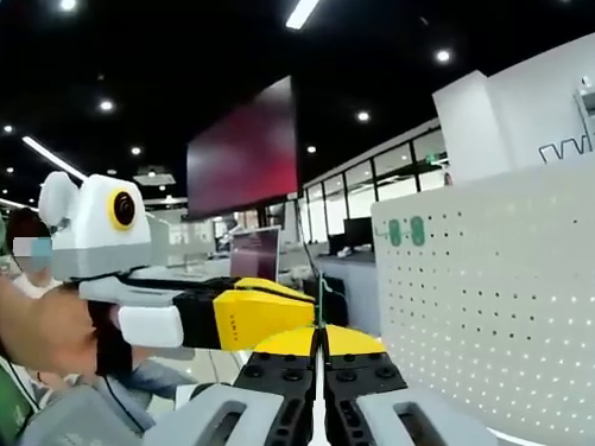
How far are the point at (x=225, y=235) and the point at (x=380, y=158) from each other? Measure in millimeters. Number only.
3515
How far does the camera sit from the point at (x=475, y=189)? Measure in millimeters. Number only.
240
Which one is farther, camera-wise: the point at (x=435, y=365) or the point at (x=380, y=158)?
point at (x=380, y=158)
